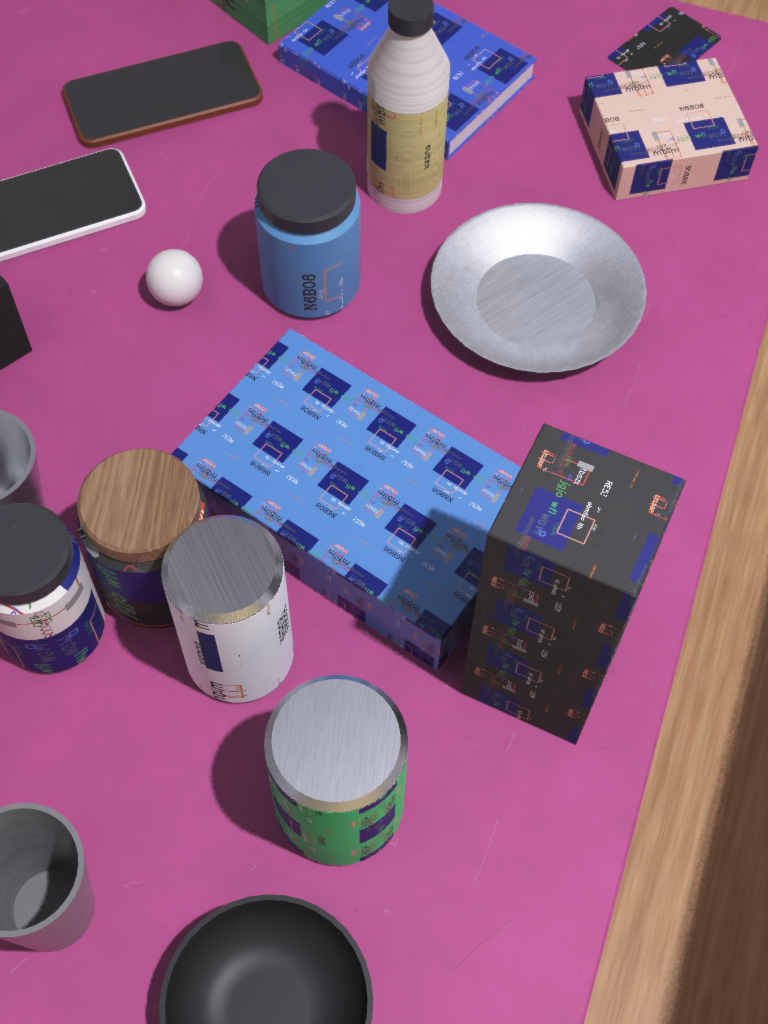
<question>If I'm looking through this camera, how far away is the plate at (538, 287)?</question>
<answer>96.1cm</answer>
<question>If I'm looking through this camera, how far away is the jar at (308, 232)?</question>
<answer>86.9cm</answer>
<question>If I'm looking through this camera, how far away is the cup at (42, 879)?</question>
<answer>74.9cm</answer>
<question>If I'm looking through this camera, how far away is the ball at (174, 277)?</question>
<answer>92.2cm</answer>
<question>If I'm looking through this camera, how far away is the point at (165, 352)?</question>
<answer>93.4cm</answer>
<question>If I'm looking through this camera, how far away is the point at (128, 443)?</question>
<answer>89.6cm</answer>
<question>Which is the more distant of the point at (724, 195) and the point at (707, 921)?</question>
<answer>The point at (707, 921)</answer>
